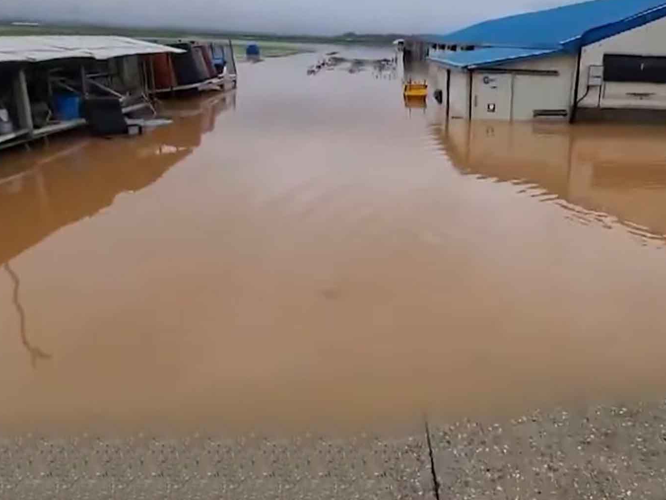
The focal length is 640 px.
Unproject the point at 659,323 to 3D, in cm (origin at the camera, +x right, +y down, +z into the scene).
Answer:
(268, 60, 511)

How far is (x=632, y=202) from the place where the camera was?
9.03 m

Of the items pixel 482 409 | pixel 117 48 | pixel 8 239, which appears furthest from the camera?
pixel 117 48

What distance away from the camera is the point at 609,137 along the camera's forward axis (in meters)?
14.8

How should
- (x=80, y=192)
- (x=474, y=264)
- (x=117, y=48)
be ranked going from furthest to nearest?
1. (x=117, y=48)
2. (x=80, y=192)
3. (x=474, y=264)

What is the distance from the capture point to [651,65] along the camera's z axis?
52.7 ft

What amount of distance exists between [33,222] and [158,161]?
420 cm

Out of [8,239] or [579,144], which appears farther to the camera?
[579,144]

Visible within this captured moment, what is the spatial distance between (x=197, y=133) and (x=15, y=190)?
625cm

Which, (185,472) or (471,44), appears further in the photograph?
(471,44)

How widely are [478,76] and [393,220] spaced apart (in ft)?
34.1

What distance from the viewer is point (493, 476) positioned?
327 cm

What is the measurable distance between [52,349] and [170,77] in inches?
771

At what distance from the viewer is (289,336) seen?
197 inches

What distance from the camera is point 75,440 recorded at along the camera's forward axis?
3.73 m

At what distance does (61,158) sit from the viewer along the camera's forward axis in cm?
1241

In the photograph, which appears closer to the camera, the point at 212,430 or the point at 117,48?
the point at 212,430

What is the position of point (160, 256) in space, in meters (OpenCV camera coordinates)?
(-1.79, 0.07, 6.84)

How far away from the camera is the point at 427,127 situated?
16253 millimetres

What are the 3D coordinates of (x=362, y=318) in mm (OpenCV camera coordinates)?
(249, 567, 5275)

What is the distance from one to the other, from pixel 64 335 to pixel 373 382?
98.1 inches

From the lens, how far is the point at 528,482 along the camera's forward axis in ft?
10.5

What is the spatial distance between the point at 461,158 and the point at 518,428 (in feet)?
29.7
